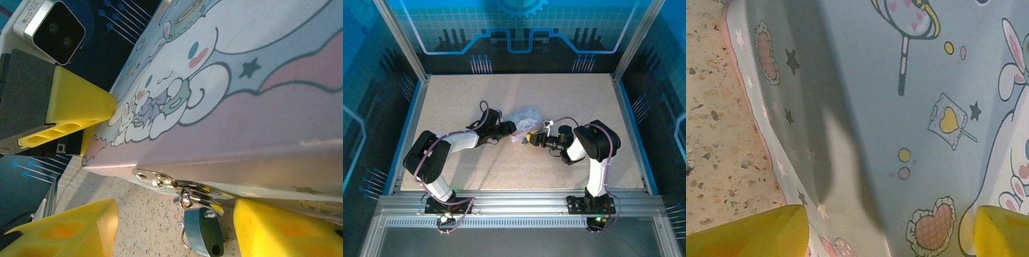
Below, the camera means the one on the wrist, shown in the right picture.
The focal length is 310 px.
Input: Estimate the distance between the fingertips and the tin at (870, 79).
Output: Something like 0.049 meters.
